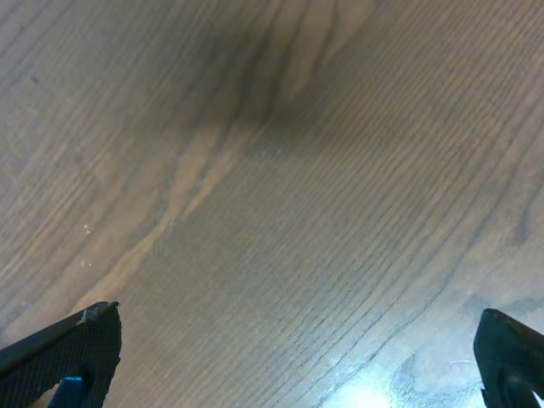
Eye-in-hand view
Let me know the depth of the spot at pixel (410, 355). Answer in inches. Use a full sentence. In camera coordinates, the spot at pixel (410, 355) has a depth of 9.5 inches.
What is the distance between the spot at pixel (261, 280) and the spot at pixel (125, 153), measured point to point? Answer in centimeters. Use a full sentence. Going straight from the spot at pixel (261, 280) to the spot at pixel (125, 153) covers 14.5 centimeters.
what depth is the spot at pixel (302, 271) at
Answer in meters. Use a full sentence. The spot at pixel (302, 271) appears at a camera distance of 0.259 meters.
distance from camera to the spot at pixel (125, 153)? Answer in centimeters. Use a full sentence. The spot at pixel (125, 153) sits 29.3 centimeters from the camera.
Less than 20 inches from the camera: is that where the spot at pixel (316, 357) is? Yes
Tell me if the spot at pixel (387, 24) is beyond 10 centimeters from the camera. Yes
